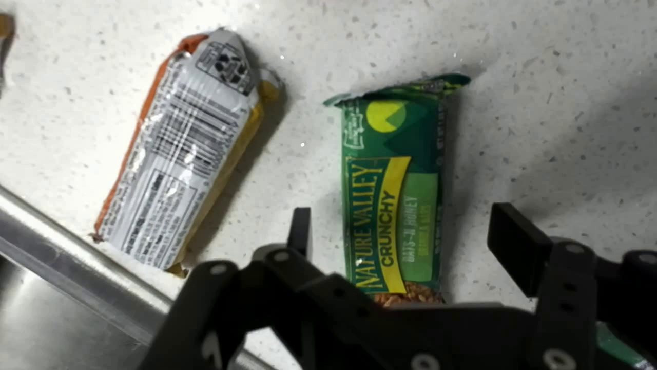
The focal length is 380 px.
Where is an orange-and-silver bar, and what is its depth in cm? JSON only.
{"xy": [179, 148], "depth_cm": 14.7}
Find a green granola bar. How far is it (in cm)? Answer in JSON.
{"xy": [395, 154], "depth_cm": 14.5}
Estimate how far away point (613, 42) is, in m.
0.14
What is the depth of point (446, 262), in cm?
18.3
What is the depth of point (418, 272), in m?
0.16
